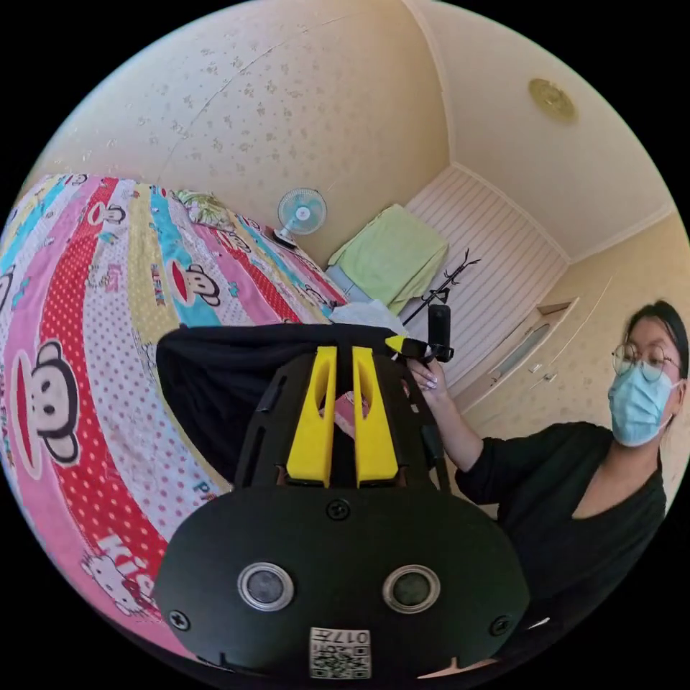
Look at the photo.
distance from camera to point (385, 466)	6 centimetres.
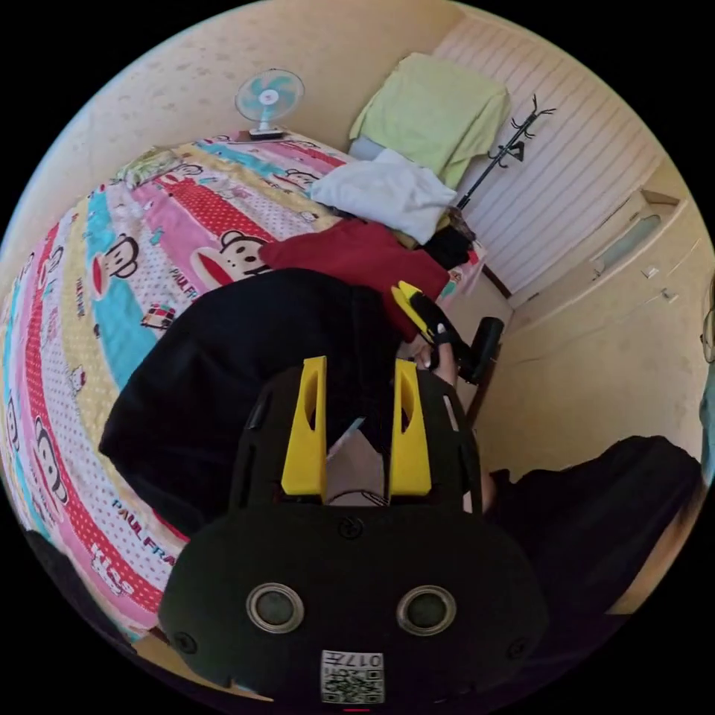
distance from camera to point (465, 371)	30 centimetres.
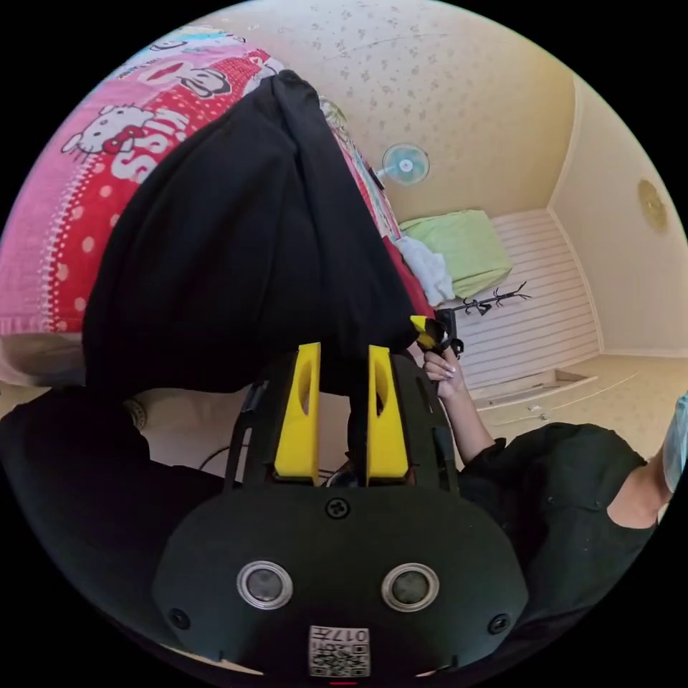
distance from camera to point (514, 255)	172 centimetres.
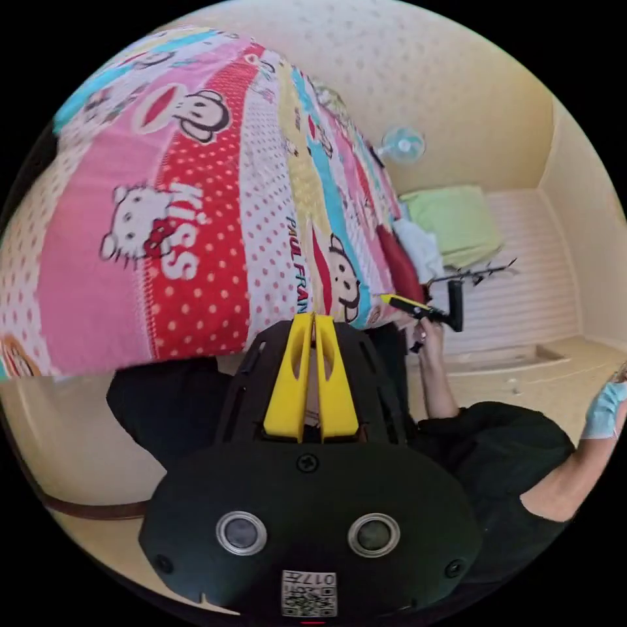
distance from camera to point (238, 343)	23 centimetres.
